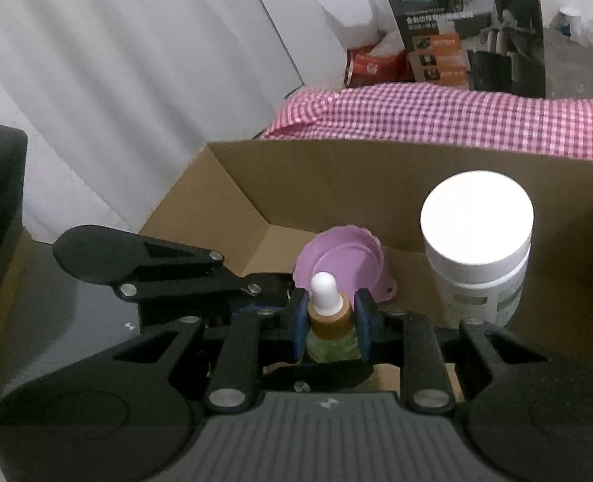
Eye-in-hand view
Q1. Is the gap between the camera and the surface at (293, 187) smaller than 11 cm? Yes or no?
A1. No.

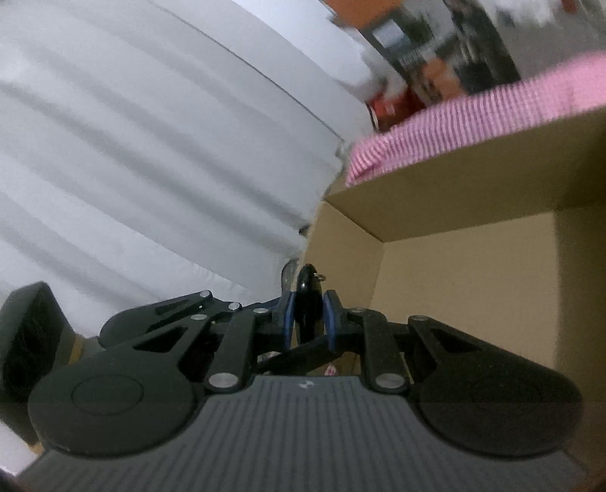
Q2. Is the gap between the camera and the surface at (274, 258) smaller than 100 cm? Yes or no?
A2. No.

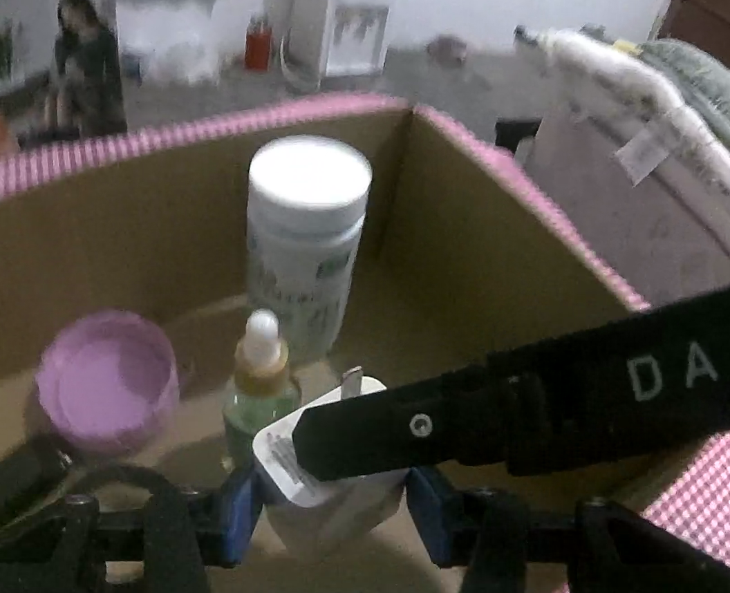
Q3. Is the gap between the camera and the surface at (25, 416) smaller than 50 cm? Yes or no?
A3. Yes.

